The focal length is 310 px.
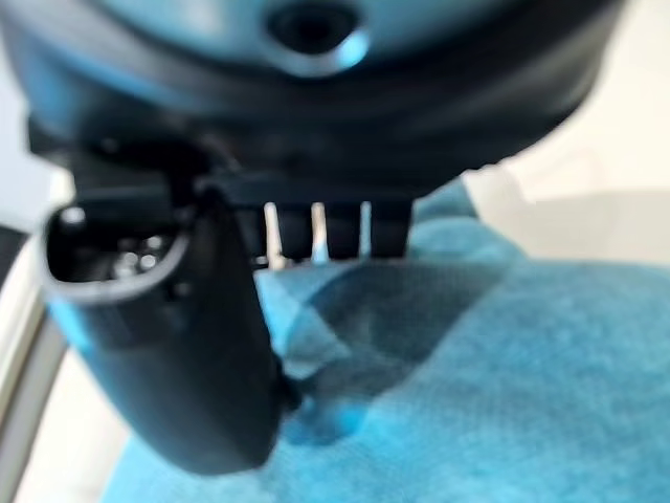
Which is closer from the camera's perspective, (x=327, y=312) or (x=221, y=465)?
(x=221, y=465)

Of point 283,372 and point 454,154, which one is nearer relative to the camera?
point 454,154

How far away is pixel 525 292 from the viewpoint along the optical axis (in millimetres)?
101

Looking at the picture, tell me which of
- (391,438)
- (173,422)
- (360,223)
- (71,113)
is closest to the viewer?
(71,113)

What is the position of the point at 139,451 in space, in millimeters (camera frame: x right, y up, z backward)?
(-64, -62, -104)

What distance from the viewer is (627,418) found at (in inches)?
3.19

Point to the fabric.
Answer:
[440,355]

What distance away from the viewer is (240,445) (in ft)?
0.263

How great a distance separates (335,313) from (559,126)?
79 mm

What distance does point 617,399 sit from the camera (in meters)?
0.083

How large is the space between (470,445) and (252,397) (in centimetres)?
6.1

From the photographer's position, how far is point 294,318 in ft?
0.372

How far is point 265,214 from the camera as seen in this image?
120 mm

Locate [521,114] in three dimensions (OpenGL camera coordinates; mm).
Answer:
(33, 26, -56)

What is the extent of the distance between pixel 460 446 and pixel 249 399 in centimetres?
5.9

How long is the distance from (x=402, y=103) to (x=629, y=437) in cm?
9.9

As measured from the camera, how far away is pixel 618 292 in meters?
0.097

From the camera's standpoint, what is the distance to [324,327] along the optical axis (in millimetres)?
108
